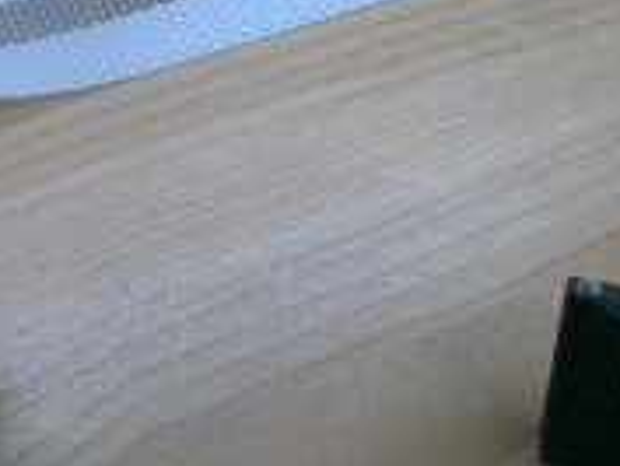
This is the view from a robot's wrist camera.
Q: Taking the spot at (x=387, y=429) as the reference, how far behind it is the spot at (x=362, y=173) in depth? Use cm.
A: about 2.2 centimeters
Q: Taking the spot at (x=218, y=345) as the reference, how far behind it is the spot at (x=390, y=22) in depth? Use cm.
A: about 3.9 centimeters
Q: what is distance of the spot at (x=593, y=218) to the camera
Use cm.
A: about 13.0 centimeters
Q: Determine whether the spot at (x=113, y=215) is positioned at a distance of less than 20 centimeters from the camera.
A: yes
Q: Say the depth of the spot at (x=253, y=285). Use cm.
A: about 11.3 centimeters
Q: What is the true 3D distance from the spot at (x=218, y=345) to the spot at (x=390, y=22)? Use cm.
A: about 7.2 centimeters
